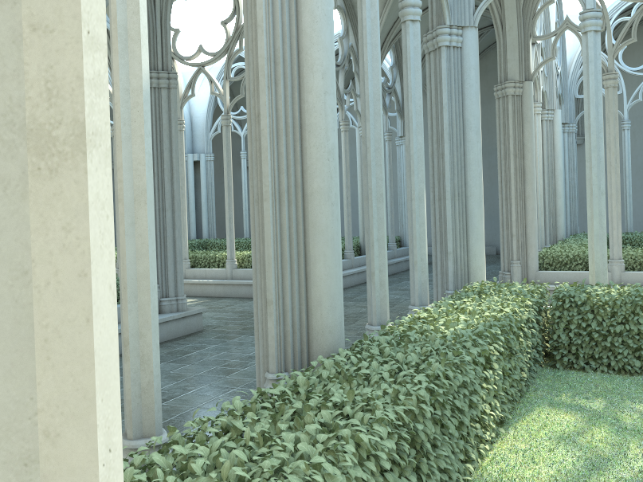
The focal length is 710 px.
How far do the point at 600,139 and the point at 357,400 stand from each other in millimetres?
5895

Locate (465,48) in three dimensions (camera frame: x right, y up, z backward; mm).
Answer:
(1790, 2387, -8780)

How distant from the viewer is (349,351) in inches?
184

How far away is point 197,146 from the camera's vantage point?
2633cm

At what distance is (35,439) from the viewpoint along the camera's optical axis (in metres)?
0.66

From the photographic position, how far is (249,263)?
16.1m

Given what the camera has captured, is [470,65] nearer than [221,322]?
Yes

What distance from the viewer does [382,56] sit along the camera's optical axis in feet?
62.3

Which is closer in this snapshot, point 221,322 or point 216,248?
point 221,322

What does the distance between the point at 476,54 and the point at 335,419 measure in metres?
6.51

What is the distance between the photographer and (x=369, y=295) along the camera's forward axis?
6.44 metres

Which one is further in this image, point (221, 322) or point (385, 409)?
point (221, 322)

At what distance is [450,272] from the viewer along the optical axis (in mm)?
8810

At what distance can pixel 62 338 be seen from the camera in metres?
0.66

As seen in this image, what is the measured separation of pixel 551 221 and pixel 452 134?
933 cm

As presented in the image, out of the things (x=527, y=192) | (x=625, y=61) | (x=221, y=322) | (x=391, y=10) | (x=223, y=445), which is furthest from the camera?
(x=625, y=61)

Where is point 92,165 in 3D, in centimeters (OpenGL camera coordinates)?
(-22, 7, -66)

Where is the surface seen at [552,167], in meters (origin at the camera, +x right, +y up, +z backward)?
(5.57, 1.77, -17.21)

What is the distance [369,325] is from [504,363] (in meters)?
1.24

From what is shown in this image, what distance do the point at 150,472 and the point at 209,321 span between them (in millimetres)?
9691

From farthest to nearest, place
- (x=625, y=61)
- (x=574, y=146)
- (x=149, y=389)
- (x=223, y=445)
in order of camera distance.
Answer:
(x=625, y=61) → (x=574, y=146) → (x=149, y=389) → (x=223, y=445)

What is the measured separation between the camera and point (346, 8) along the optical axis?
1798 cm

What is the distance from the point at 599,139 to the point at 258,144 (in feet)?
17.0
